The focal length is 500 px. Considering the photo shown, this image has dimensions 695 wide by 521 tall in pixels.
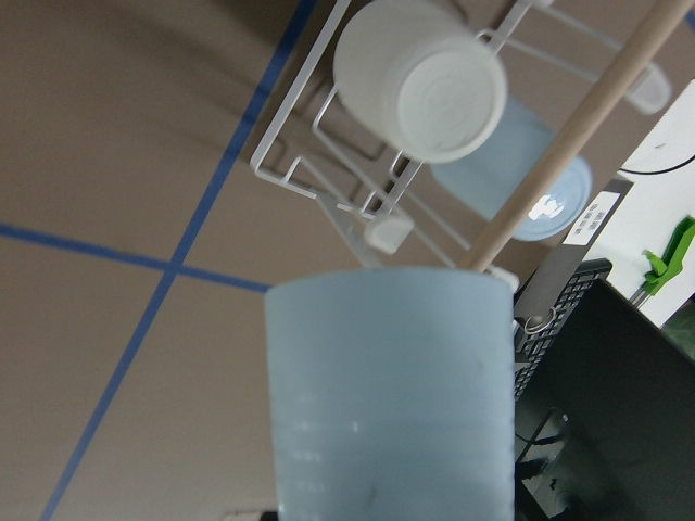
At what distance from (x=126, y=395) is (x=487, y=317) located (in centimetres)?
44.0

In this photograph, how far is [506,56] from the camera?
406 millimetres

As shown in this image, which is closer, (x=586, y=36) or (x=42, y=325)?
(x=42, y=325)

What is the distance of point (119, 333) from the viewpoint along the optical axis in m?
0.419

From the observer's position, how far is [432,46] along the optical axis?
0.206 metres

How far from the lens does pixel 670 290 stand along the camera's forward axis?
3.332 ft

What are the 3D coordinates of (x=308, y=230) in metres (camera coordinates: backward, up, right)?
(-0.432, 0.024, -0.034)

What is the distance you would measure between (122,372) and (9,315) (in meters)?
0.109

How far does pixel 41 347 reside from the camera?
39.7 cm

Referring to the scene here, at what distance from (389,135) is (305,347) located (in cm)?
14.2

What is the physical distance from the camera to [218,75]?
0.326 metres

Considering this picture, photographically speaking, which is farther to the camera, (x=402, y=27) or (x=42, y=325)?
(x=42, y=325)

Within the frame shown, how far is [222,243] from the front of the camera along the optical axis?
15.95 inches

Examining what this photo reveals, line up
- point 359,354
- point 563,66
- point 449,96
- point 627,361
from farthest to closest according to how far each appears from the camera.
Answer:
point 627,361
point 563,66
point 449,96
point 359,354

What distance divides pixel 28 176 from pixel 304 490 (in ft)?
0.993

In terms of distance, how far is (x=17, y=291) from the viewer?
1.185 feet

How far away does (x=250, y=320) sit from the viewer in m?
0.468

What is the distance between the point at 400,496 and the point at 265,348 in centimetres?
41.4

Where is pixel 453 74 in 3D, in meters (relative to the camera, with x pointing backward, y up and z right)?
(-0.212, 0.078, 0.044)

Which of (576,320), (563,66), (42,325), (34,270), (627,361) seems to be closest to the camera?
(34,270)

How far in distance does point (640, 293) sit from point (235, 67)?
0.914m

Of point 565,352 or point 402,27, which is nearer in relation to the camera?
point 402,27

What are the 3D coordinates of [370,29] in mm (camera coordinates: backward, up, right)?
(-240, 110, 11)
